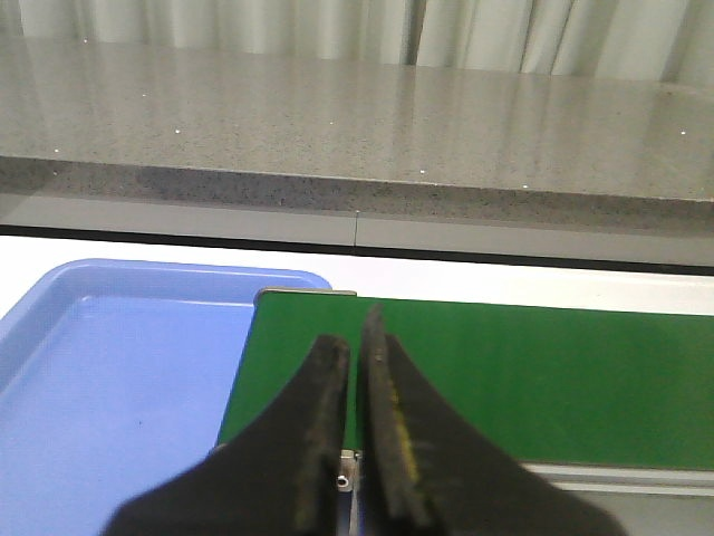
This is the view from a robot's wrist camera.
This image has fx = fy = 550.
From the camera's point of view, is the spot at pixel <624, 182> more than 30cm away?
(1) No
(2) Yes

(2)

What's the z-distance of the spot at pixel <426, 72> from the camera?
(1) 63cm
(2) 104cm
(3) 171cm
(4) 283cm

(2)

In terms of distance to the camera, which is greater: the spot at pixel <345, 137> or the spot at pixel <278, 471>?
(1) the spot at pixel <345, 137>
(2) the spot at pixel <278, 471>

(1)

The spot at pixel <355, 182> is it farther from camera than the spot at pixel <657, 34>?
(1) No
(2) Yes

(1)

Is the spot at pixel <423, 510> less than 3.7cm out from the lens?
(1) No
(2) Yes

(1)

